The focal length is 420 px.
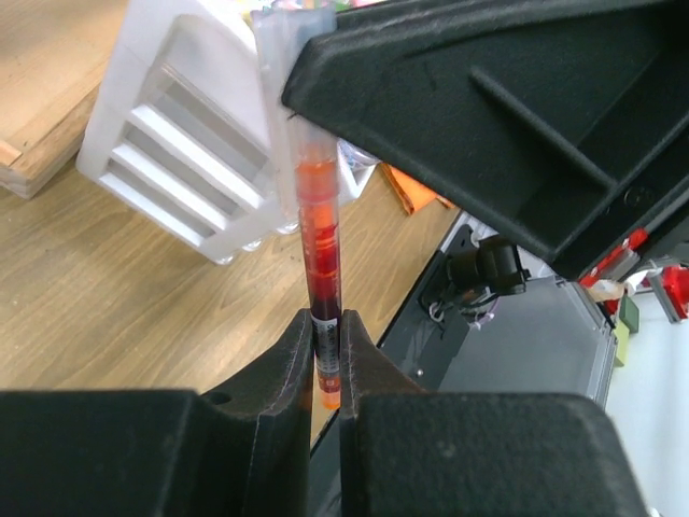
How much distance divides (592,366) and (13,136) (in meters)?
1.082

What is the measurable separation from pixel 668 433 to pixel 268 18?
2.664 metres

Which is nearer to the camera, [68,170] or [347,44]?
[347,44]

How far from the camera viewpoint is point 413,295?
2.056ft

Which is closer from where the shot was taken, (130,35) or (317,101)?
(317,101)

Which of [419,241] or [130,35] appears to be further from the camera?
[419,241]

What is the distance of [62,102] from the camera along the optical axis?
383 millimetres

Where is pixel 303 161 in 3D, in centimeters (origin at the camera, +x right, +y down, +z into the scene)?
(-0.9, -2.1, 8.6)

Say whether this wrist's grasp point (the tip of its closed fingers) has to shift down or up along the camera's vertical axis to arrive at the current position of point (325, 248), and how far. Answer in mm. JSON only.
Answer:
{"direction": "up", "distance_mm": 23}

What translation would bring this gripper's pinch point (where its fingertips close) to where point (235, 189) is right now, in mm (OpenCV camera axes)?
(-79, -76, 172)

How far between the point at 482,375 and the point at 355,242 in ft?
1.052

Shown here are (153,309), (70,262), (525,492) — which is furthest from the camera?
(153,309)

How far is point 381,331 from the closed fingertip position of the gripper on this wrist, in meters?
0.439

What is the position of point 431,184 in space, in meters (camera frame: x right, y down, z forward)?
(0.018, -0.017, 0.092)

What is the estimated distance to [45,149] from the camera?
327 mm

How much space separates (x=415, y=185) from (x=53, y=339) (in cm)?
49.8

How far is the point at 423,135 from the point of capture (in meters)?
0.087

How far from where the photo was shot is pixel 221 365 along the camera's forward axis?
1.420ft

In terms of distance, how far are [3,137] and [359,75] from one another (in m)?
0.408

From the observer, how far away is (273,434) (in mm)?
49

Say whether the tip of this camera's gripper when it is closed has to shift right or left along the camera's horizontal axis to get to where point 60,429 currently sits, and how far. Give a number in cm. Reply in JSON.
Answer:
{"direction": "left", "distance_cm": 1.6}

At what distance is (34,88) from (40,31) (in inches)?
2.30

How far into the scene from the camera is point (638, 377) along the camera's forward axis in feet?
7.877

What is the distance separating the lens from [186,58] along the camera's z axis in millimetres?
238

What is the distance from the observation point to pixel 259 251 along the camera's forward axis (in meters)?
0.486

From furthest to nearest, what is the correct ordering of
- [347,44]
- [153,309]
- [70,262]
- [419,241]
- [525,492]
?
1. [419,241]
2. [153,309]
3. [70,262]
4. [347,44]
5. [525,492]

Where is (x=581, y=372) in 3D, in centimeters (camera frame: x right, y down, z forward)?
(50.9, 23.5, 90.8)
